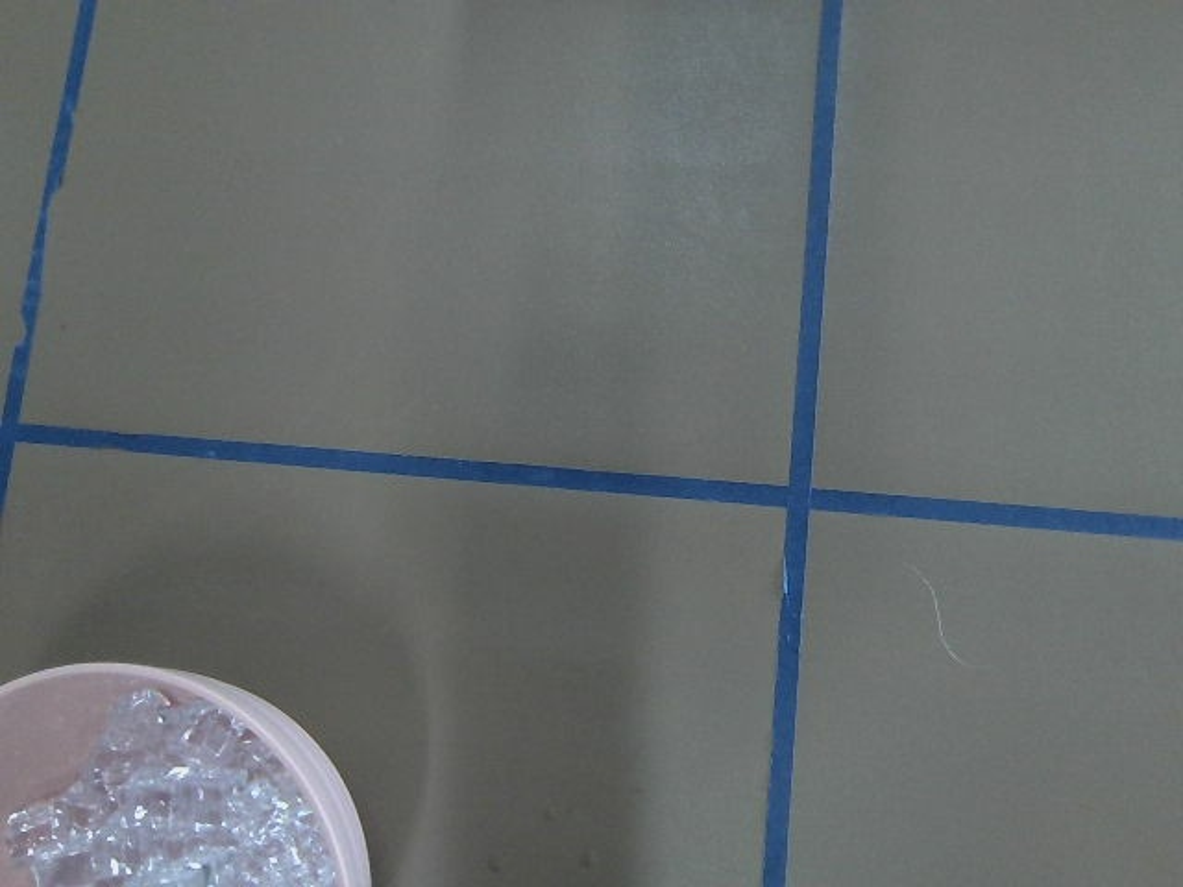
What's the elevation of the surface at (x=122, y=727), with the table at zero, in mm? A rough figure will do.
40 millimeters
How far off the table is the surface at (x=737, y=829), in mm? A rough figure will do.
0 millimeters
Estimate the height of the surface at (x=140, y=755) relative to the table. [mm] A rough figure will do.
38 millimeters
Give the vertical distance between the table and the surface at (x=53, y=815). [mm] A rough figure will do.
36 millimeters
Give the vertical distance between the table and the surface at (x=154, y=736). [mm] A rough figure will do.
39 millimeters
